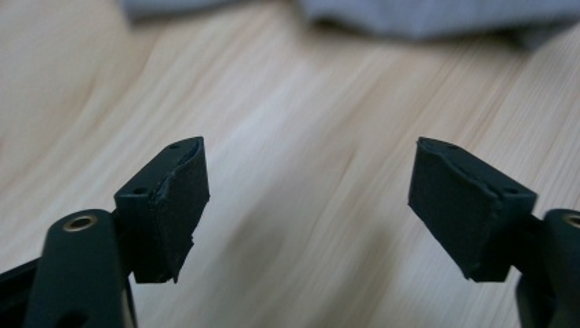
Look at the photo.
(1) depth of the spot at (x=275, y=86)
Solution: approx. 7 in
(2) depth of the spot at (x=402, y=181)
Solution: approx. 6 in
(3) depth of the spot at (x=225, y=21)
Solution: approx. 8 in
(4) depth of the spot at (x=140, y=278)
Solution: approx. 3 in
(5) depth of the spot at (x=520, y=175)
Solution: approx. 6 in
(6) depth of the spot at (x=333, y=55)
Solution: approx. 7 in
